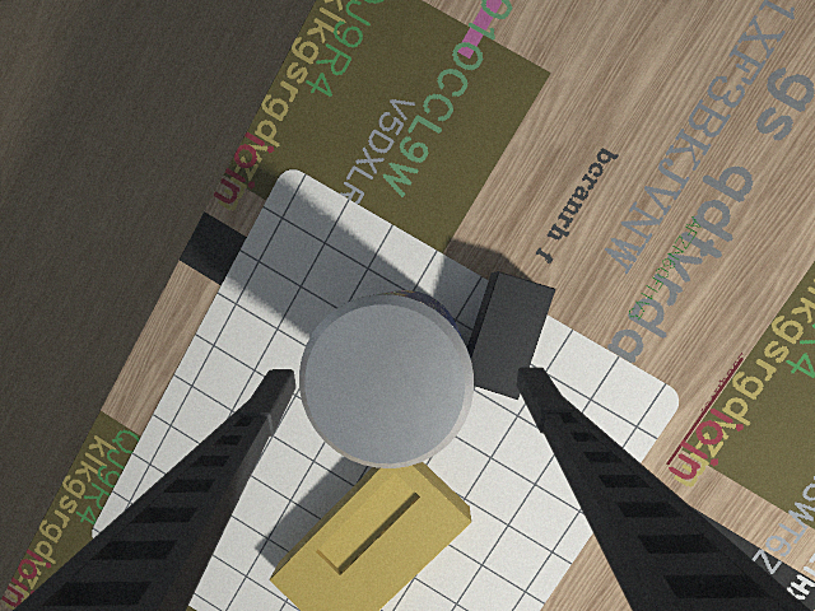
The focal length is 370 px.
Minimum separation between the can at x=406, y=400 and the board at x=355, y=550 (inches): 1.3
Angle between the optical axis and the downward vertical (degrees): 6
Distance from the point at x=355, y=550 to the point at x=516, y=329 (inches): 7.4
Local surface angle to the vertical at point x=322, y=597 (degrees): 90
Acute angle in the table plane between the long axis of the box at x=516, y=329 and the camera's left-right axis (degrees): 73
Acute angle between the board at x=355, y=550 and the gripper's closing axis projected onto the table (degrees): 46
